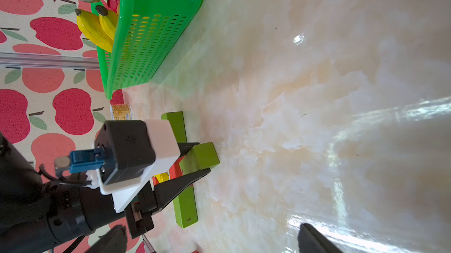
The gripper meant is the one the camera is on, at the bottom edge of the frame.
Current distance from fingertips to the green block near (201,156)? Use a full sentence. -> Right now, the green block near (201,156) is 138 millimetres from the gripper tips.
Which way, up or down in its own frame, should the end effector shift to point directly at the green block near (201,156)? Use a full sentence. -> To aim directly at the green block near (201,156), the end effector must shift, in its own frame, down.
